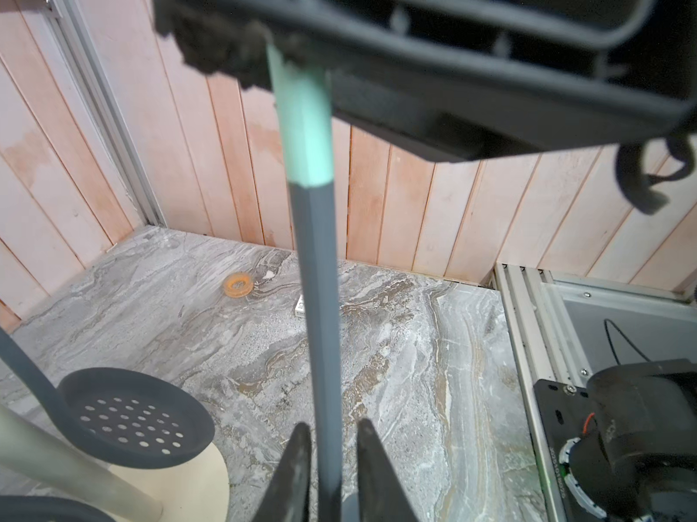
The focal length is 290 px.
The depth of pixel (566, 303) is 48.2 centimeters.
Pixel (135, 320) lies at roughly 42.1 centimeters from the camera.
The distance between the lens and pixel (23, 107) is 40.8 centimeters.
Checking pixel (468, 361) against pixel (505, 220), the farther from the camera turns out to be pixel (505, 220).
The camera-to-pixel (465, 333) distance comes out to 43.3 centimeters.
